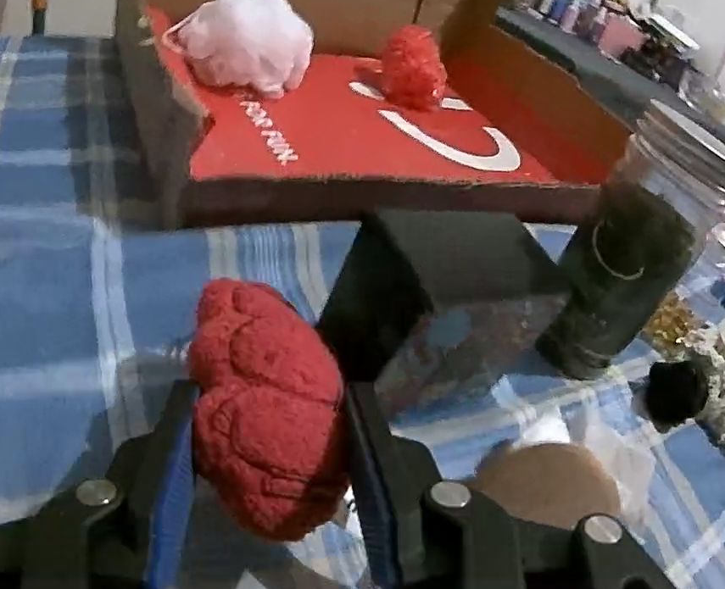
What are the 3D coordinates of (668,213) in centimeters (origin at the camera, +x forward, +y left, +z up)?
(18.7, -12.8, 3.0)

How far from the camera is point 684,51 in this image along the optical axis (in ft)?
4.663

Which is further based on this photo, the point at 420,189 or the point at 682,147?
the point at 420,189

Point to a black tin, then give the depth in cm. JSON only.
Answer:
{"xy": [441, 305], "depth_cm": 13.9}

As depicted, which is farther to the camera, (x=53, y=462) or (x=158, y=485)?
(x=53, y=462)

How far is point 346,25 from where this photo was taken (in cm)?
44.0

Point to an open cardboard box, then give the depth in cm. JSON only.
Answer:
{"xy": [356, 152], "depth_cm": 32.0}

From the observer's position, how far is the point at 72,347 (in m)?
0.155

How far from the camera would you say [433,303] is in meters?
0.138

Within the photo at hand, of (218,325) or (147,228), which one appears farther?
(147,228)

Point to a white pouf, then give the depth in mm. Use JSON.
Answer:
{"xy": [250, 38], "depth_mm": 304}

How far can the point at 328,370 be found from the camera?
4.68 inches

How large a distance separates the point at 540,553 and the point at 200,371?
8.2 cm

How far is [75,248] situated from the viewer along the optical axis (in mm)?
181

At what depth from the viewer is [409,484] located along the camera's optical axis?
0.283ft

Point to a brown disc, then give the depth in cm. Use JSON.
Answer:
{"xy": [547, 475], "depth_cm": 15.2}

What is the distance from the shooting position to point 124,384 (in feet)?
0.506

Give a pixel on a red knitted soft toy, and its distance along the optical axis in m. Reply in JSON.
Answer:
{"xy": [267, 411], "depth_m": 0.104}

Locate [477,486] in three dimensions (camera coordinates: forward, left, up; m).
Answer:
(0.162, -0.040, -0.063)

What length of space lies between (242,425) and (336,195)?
0.143 meters

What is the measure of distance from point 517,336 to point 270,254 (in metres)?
0.106

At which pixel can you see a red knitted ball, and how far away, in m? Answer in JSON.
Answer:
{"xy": [413, 69], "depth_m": 0.394}

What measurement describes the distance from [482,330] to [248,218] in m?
0.112
